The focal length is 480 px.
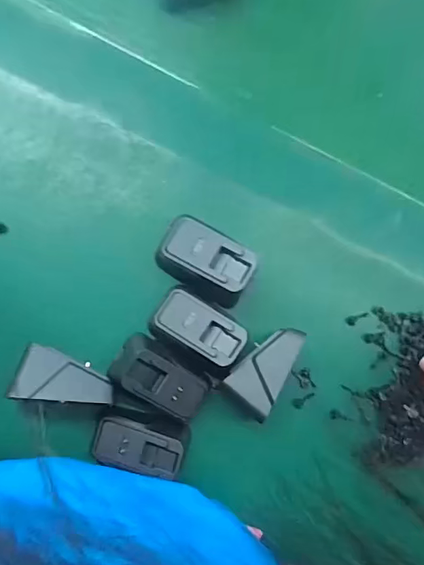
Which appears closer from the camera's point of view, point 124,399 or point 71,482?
point 71,482

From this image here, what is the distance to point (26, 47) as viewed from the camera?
0.35 m

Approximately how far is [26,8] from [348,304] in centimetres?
30.5

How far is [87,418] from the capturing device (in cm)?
31.8

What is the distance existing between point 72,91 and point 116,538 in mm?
293

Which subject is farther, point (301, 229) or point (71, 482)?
point (301, 229)

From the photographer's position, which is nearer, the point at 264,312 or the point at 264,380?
the point at 264,380

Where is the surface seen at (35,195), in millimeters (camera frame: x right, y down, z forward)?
(-121, -55, 338)

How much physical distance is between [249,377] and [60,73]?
24.5cm

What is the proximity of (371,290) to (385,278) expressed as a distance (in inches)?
0.53

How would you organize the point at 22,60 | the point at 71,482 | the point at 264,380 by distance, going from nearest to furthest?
1. the point at 71,482
2. the point at 264,380
3. the point at 22,60

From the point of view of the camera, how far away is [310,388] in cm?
36.0

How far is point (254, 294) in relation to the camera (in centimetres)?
35.6

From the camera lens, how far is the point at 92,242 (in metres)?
0.34

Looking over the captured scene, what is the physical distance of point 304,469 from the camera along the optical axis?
36.6 centimetres

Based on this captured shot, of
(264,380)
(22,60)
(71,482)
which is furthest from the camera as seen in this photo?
(22,60)

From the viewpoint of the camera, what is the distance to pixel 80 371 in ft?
0.98

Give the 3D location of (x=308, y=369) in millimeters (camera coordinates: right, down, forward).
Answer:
(73, 70, 360)

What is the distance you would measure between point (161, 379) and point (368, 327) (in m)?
0.17

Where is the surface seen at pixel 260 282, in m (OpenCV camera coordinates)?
(0.035, 0.004, 0.356)

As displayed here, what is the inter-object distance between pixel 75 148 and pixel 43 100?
37 mm

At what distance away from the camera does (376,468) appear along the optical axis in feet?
1.19

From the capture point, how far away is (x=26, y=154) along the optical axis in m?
0.34
